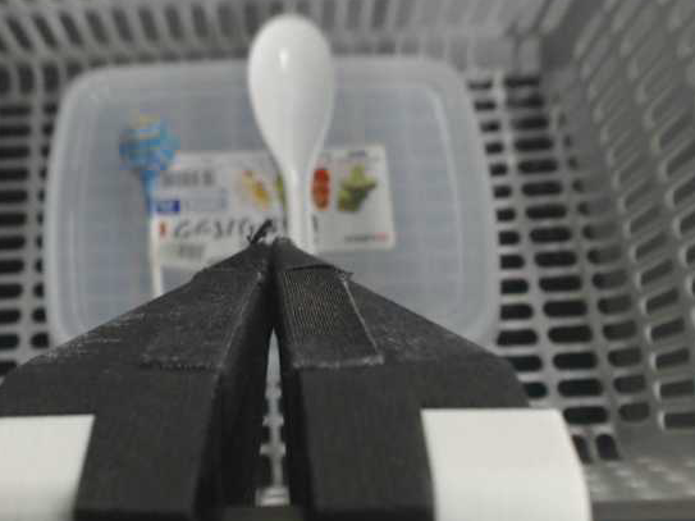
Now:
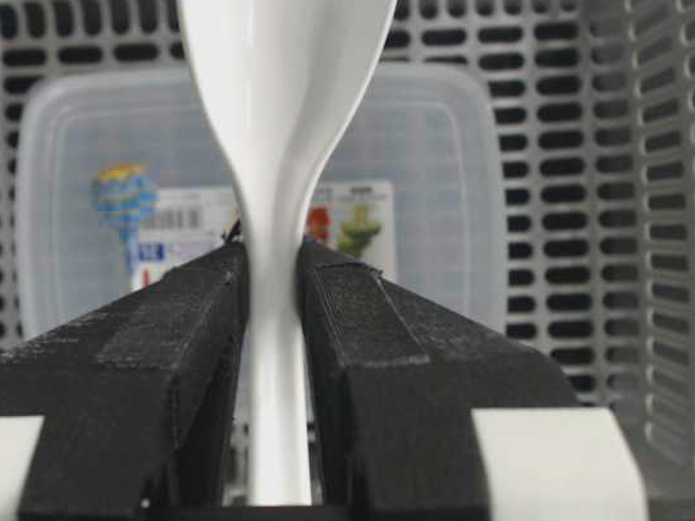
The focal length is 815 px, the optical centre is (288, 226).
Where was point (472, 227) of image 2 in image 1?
[460, 182]
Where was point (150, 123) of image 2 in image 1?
[171, 102]
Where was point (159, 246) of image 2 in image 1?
[175, 201]
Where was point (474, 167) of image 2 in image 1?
[457, 135]
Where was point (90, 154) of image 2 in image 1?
[117, 126]
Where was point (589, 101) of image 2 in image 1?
[558, 135]
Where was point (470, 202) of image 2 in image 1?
[456, 163]
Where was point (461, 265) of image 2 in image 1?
[453, 214]
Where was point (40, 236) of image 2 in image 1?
[67, 190]
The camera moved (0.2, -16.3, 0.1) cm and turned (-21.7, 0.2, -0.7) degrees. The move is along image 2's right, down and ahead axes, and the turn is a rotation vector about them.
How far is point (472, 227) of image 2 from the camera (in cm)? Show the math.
Same point in image 1: (460, 182)
Lens distortion: small
With the camera's turn undone = (460, 182) rotated by (21.7, -0.2, 0.7) degrees = (477, -148)
Disparity in y = -148 - 227 = -375 px
Pixels from centre = -148 - 226 = -374 px
Depth = (focal length × move down - pixels from centre × move ahead) / disparity = (815 × (-16.3) - (-374) × 0.1) / (-375) = (-13284.5 - (-37.4)) / (-375) = -13247.1 / (-375) = 35.3 cm
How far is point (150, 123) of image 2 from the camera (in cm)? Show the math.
Same point in image 1: (171, 102)
Lens distortion: small
With the camera's turn undone = (171, 102) rotated by (21.7, -0.2, 0.7) degrees = (155, -253)
Disparity in y = -253 - 123 = -376 px
Pixels from centre = -253 - 226 = -479 px
Depth = (focal length × move down - pixels from centre × move ahead) / disparity = (815 × (-16.3) - (-479) × 0.1) / (-376) = (-13284.5 - (-47.9)) / (-376) = -13236.6 / (-376) = 35.2 cm
